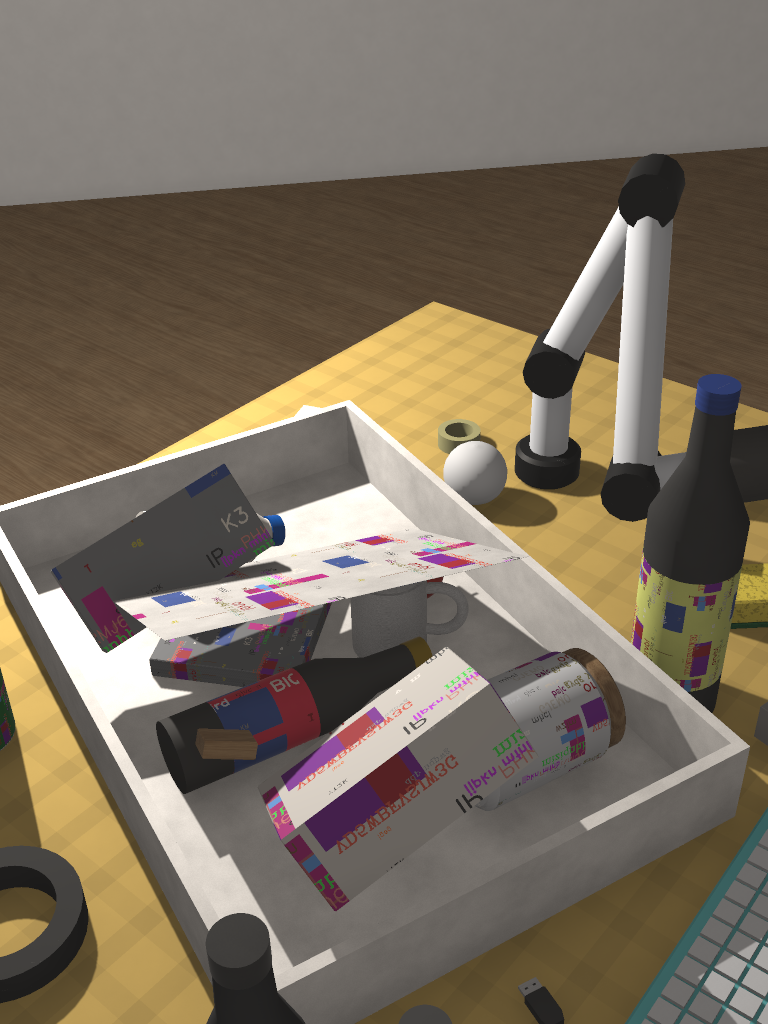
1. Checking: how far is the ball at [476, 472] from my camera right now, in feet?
About 4.0ft
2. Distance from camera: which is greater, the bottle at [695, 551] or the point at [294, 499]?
The point at [294, 499]
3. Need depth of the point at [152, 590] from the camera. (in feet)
About 3.3ft
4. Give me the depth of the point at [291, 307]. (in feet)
About 11.0ft
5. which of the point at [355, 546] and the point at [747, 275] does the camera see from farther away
The point at [747, 275]
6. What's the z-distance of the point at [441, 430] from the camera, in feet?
About 4.4ft
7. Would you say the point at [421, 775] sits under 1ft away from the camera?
No
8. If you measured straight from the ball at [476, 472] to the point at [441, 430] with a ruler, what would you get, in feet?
About 0.5ft
